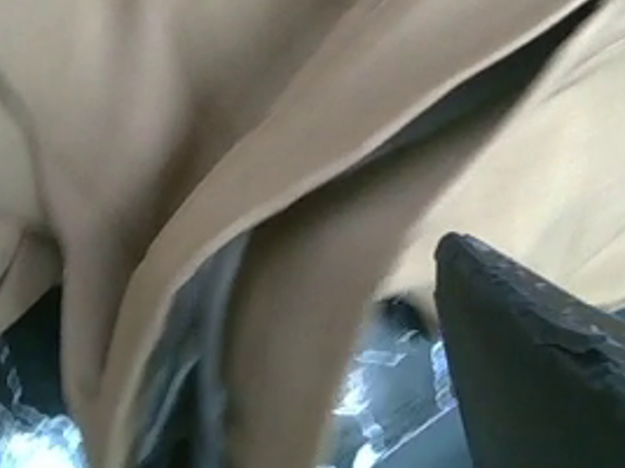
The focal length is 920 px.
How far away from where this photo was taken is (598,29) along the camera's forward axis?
0.649 ft

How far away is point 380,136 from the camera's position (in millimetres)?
176

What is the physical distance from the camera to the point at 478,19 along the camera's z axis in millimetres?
195

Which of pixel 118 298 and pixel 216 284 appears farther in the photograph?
pixel 118 298

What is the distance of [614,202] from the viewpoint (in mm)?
308

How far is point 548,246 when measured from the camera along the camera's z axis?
0.993 feet

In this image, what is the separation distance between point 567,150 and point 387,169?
110 millimetres

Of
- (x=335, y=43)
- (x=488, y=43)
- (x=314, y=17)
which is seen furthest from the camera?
(x=314, y=17)

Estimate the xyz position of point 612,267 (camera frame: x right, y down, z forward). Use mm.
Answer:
(104, 11, 333)

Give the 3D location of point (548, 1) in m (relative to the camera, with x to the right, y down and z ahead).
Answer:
(0.049, -0.049, 0.191)

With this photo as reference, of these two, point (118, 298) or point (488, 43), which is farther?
point (118, 298)

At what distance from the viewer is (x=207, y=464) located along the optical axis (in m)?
0.20

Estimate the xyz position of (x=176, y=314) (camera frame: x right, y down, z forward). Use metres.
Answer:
(-0.028, 0.016, 0.188)

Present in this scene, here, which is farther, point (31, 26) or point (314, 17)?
point (314, 17)

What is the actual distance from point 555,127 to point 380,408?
110 millimetres

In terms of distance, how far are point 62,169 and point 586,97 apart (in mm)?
148

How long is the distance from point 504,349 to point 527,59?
0.09 metres

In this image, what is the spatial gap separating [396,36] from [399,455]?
0.17 metres

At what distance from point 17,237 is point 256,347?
0.07 metres

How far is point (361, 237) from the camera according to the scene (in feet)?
0.58

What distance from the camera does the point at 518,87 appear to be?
0.19 meters

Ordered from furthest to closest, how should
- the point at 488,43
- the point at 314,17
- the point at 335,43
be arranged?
the point at 314,17
the point at 335,43
the point at 488,43

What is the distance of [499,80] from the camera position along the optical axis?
19.1 cm
